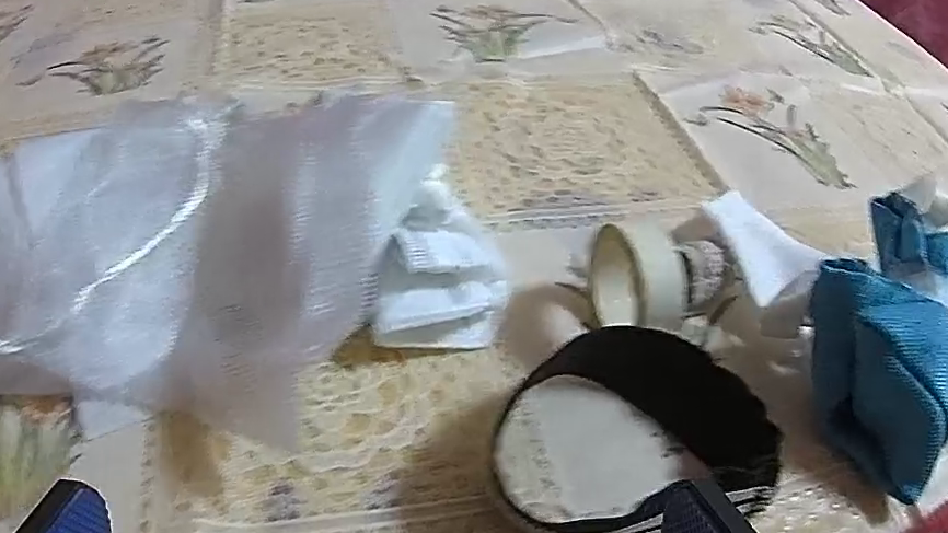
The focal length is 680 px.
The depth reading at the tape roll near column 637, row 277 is 166 mm.
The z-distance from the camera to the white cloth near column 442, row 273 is 179 mm.
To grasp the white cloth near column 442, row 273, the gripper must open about 35 mm.
